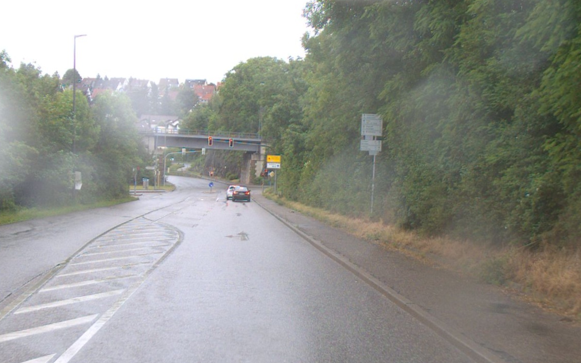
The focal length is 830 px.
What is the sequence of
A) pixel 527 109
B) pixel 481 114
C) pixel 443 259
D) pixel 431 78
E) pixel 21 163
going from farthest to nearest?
pixel 21 163 > pixel 431 78 > pixel 443 259 > pixel 481 114 > pixel 527 109

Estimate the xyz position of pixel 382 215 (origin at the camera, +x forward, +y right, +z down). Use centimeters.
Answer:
(3081, 341, 118)

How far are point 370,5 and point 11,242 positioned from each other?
1335 cm

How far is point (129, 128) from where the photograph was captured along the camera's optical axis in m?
65.6

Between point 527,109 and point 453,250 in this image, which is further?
point 453,250

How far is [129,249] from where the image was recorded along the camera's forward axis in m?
20.1

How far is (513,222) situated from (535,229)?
4.48 ft

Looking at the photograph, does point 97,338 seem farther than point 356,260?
No

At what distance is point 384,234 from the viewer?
26.0 metres

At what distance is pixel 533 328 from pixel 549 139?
15.8 feet

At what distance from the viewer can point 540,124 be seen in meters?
13.9

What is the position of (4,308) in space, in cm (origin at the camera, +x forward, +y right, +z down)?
(1034, -363, 154)

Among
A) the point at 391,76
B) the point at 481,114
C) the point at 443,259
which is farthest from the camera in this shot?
the point at 391,76

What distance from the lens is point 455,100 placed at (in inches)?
721

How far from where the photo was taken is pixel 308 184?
6042 cm

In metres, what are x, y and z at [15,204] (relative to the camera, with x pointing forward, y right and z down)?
(38.46, -12.93, 1.03)

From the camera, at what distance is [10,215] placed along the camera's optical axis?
33629mm

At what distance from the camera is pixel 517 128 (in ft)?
47.0

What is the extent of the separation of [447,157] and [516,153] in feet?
14.8

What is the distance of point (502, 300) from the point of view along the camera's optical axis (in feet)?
38.4

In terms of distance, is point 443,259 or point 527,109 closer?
point 527,109

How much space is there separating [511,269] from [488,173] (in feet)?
9.45

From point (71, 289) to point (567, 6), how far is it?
8397 millimetres
